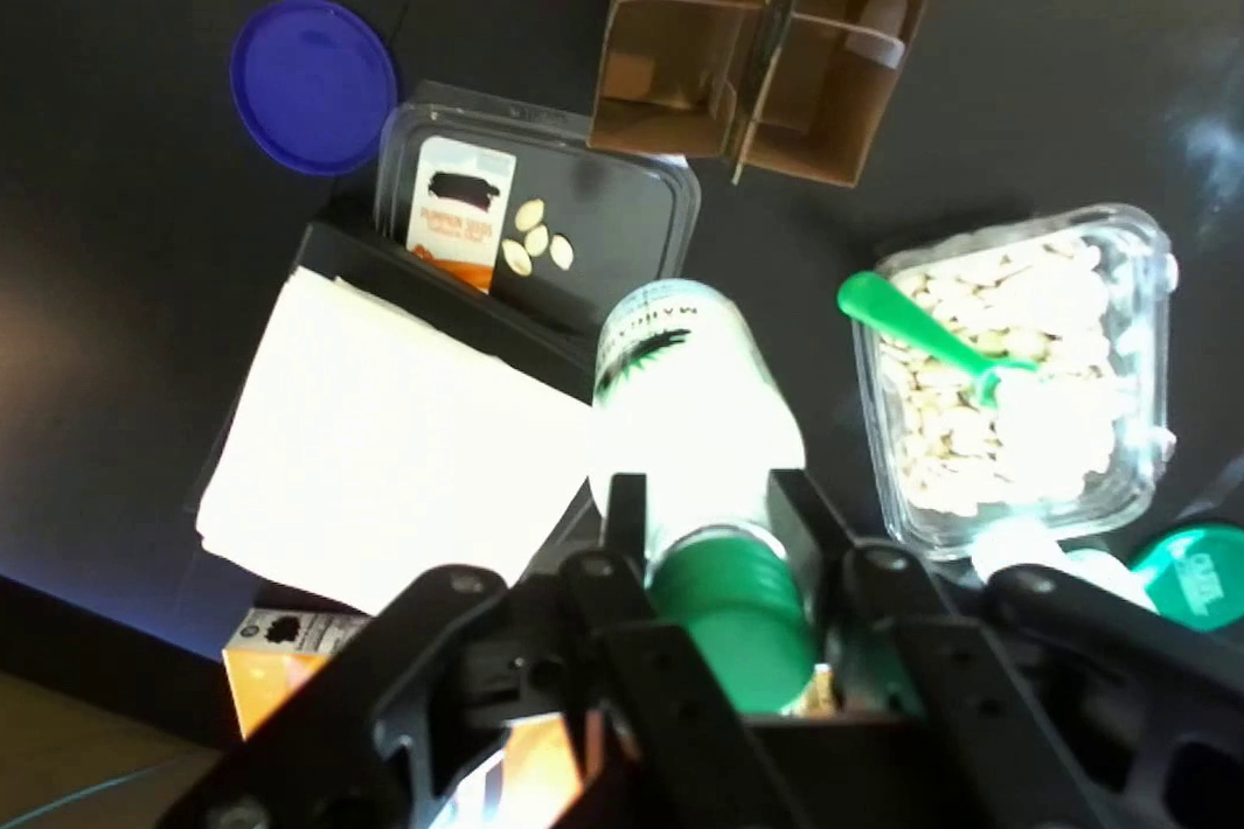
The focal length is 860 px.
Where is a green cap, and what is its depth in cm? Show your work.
Pixel: (721, 587)
Opposite edges: (686, 544), (803, 688)
Apparent size = sqrt((803 - 686)^2 + (688 - 544)^2) = 186 px
Actual size ≈ 2.8 cm
Depth = focal length * actual size / apparent size = 860 * 2.8 / 186 = 12.9 cm
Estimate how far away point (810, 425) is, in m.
0.528
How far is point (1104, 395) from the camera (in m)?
0.446
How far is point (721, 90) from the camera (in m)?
0.425
